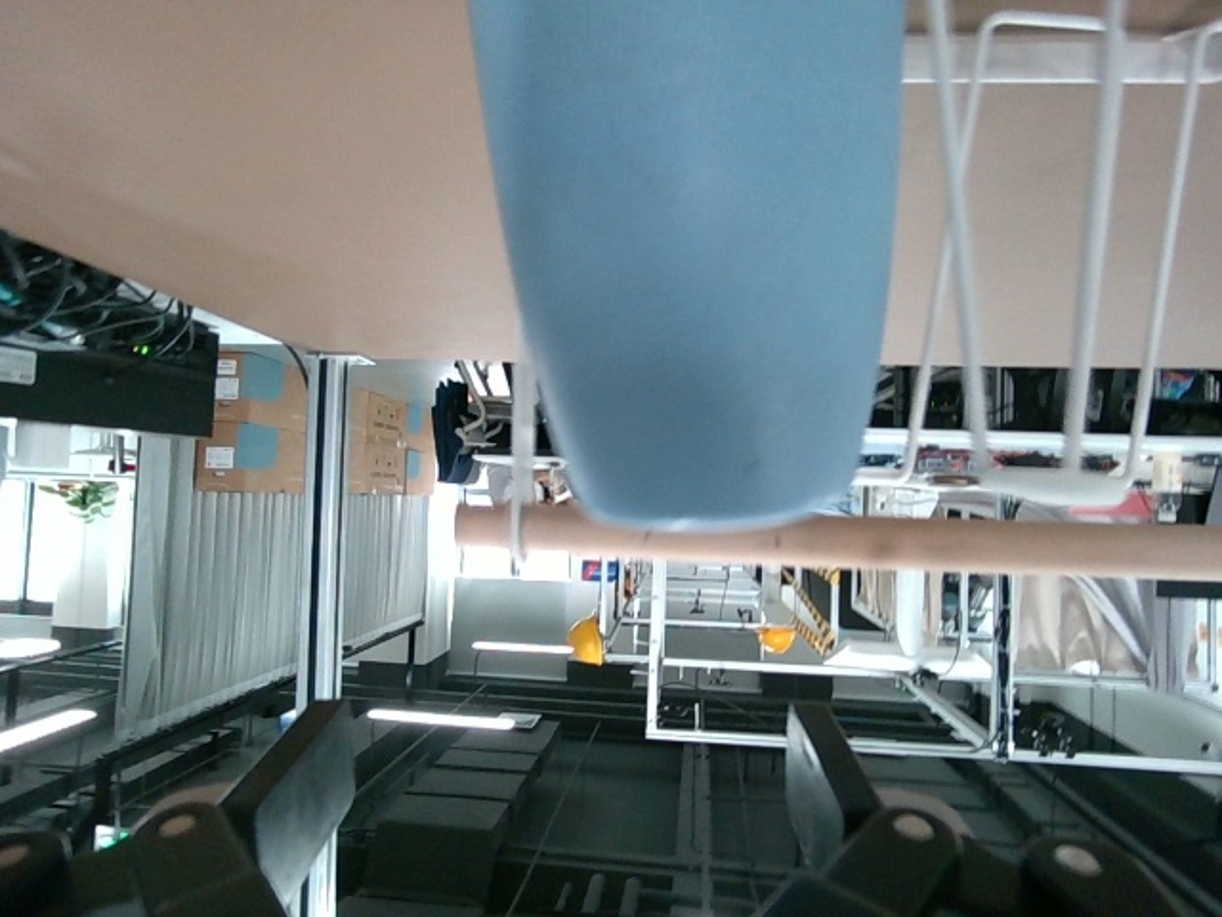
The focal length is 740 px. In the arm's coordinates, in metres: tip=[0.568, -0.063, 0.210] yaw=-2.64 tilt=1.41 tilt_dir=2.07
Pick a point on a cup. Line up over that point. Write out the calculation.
Cup: pixel (688, 251)
Spot straight below the gripper: (580, 498)
Gap right in the image ≈ 0.019 m
Gap up in the image ≈ 0.039 m
Image right, in the arm's axes = (cos(yaw), sin(yaw)) = (cos(-2.64), sin(-2.64)) = (-0.877, -0.481)
Image up, in the arm's axes = (-sin(yaw), cos(yaw)) = (0.481, -0.877)
Move = gap right × image right + gap up × image up = 0.019 × (-0.877, -0.481) + 0.039 × (0.481, -0.877) = (0.002, -0.043) m
Goal = tip + move = (0.568, -0.063) + (0.002, -0.043) = (0.570, -0.106) m
Length of the move = √(0.002² + (-0.043)²) = 0.043 m
Lined up already (within 0.02 m)? 0.043 ≥ 0.02, so no
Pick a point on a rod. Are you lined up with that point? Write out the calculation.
Rod: pixel (955, 541)
Spot straight below the gripper: (580, 498)
Gap right in the image ≈ 0.090 m
Gap up in the image ≈ -0.011 m
Image right, in the arm's axes = (cos(yaw), sin(yaw)) = (cos(-2.64), sin(-2.64)) = (-0.877, -0.481)
Image up, in the arm's axes = (-sin(yaw), cos(yaw)) = (0.481, -0.877)
Move = gap right × image right + gap up × image up = 0.090 × (-0.877, -0.481) + (-0.011) × (0.481, -0.877) = (-0.084, -0.034) m
Goal = tip + move = (0.568, -0.063) + (-0.084, -0.034) = (0.484, -0.097) m
Length of the move = √((-0.084)² + (-0.034)²) = 0.091 m
Lined up (within 0.02 m)? 0.091 ≥ 0.02, so no
